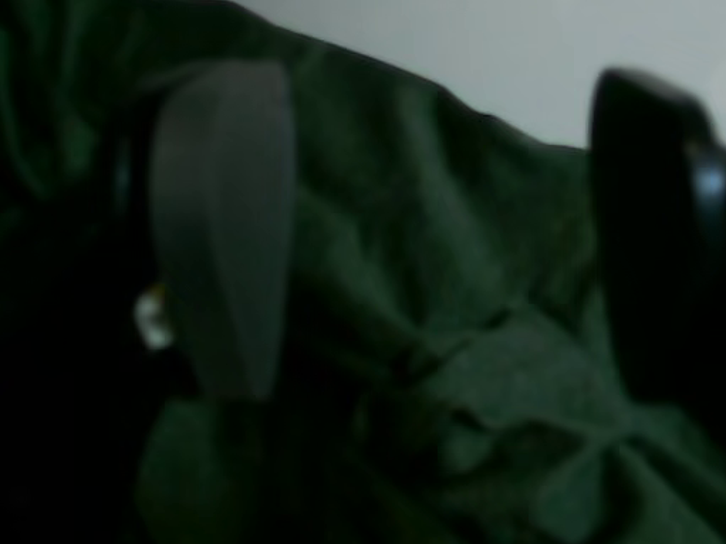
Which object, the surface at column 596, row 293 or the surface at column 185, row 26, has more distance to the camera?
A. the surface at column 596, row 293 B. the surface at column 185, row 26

B

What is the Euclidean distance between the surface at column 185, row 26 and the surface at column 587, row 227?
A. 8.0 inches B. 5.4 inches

A

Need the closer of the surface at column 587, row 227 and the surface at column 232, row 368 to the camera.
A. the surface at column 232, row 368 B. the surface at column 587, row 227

A

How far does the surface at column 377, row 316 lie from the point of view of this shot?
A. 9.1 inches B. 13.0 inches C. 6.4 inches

A

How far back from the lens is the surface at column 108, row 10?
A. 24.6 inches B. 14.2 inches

B

